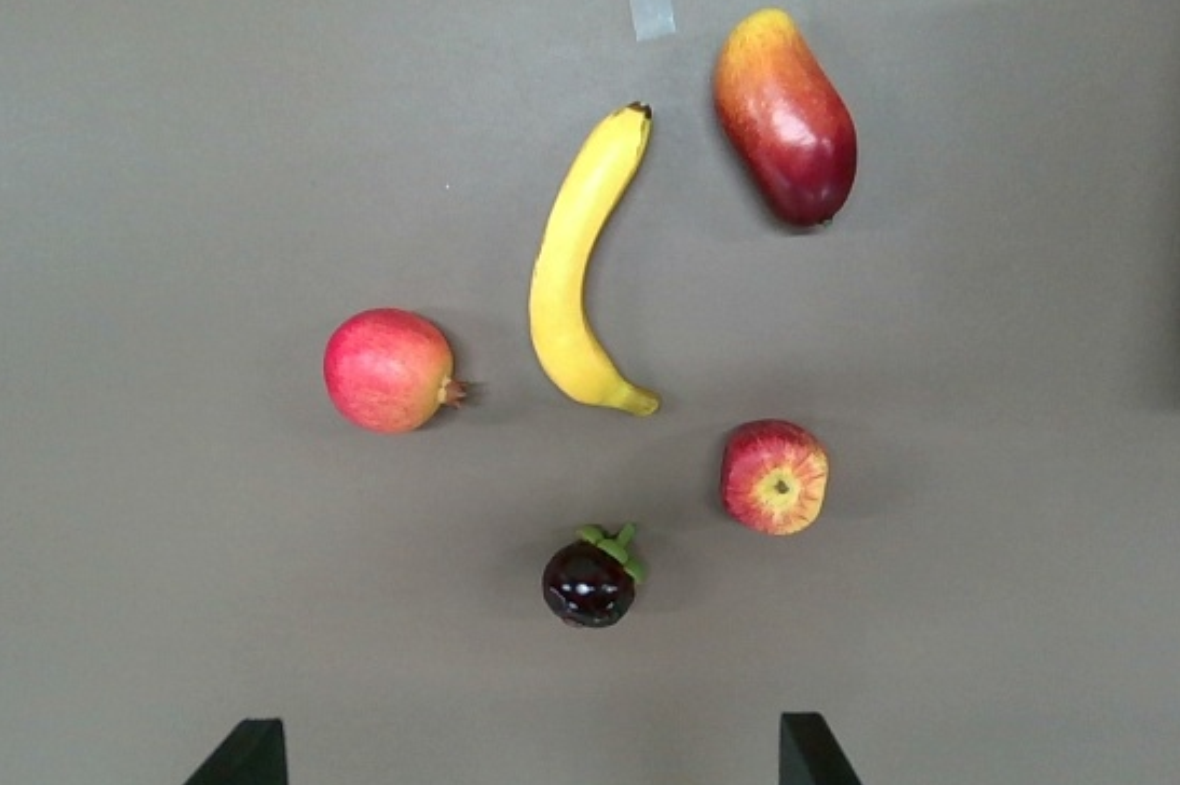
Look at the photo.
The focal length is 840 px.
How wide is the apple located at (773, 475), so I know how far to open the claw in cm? About 6.3 cm.
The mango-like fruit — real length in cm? It comes to about 11.5 cm.
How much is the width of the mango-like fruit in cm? Just about 6.1 cm.
